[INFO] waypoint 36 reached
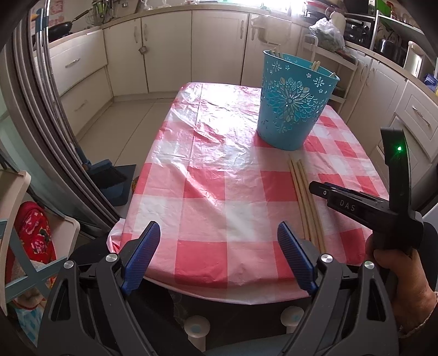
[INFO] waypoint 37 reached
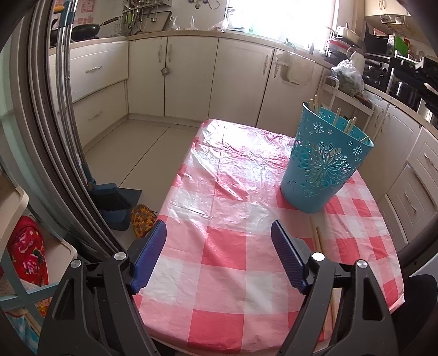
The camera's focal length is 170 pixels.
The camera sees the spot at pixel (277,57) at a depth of 93 centimetres.
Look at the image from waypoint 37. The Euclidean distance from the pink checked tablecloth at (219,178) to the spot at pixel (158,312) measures 26 centimetres.
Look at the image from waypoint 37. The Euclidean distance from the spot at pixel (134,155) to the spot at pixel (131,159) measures 5 centimetres.
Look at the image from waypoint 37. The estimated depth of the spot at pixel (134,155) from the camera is 109 centimetres.
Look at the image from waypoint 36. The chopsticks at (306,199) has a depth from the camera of 25 centimetres.
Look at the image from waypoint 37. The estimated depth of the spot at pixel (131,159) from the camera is 106 centimetres.
